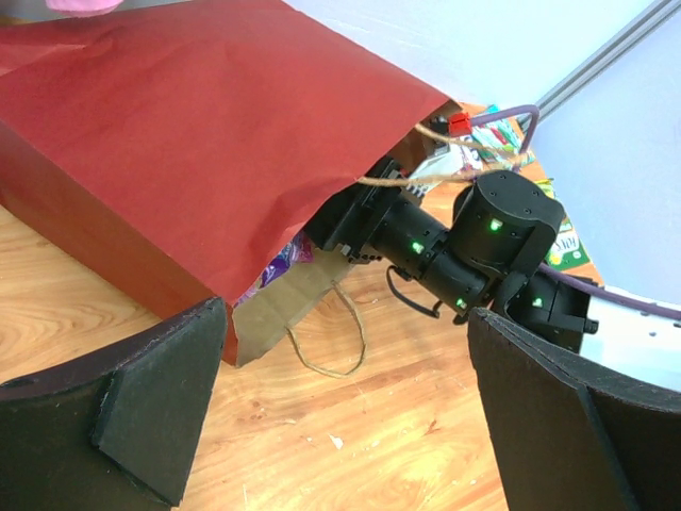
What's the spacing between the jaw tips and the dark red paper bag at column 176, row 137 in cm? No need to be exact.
18
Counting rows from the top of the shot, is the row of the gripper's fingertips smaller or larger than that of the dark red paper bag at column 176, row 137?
larger
